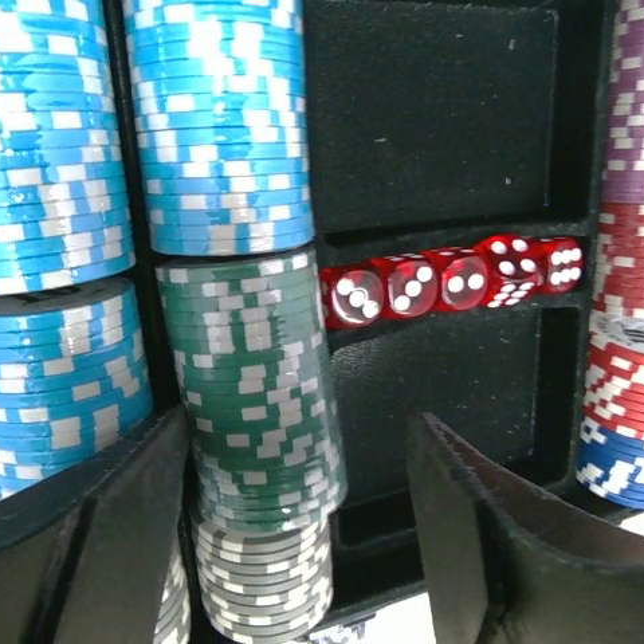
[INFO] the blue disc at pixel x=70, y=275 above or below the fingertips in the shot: Above
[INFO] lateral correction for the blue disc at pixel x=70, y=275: Left
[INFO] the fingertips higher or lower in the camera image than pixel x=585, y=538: Higher
